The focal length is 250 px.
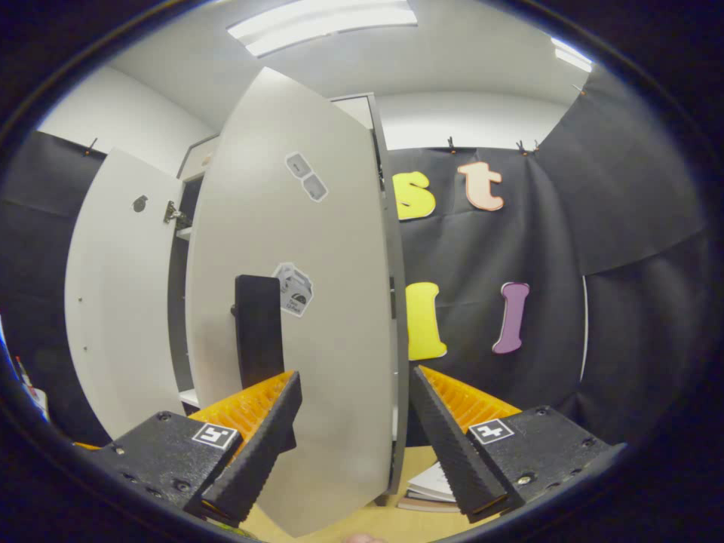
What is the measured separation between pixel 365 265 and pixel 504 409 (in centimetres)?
24.2

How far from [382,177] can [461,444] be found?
38.2 centimetres

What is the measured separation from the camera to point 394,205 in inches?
13.57

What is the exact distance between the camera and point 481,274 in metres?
0.781

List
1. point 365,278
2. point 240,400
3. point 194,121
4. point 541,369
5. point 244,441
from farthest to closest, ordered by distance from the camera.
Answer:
point 194,121, point 541,369, point 365,278, point 240,400, point 244,441

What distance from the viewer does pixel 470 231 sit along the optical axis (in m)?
0.821

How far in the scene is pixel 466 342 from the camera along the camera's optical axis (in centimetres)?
75.4

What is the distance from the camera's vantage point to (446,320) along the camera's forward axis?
775mm

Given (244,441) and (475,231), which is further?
(475,231)

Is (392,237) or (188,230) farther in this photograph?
(188,230)

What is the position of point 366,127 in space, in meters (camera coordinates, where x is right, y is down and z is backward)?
(0.014, -0.311, -0.383)

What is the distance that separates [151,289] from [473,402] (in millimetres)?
570

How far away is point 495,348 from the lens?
28.97 inches

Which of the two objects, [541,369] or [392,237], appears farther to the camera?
[541,369]

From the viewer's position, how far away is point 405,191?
91.9 cm

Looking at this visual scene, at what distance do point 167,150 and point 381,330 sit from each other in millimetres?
2040

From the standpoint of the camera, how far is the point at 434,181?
0.924 meters

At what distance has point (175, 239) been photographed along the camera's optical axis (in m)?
0.443

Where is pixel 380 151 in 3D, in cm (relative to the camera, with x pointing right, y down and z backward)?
(3.4, -23.2, -36.5)

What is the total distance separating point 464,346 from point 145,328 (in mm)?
922

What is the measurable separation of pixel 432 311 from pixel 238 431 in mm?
783

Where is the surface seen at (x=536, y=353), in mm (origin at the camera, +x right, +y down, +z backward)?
(684, 349, -708)

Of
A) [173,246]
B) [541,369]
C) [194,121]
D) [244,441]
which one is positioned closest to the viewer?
[244,441]
